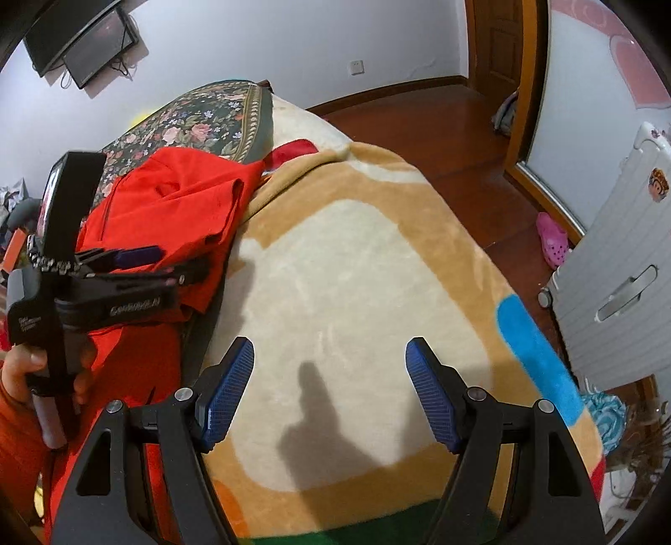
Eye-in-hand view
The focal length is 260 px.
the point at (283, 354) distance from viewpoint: 16 cm
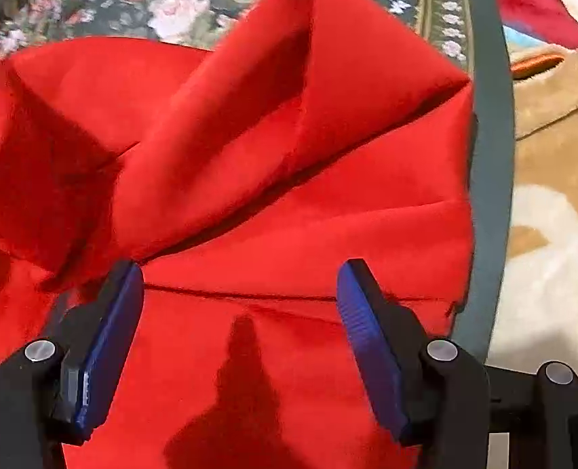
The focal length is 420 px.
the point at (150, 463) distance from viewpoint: 14 cm
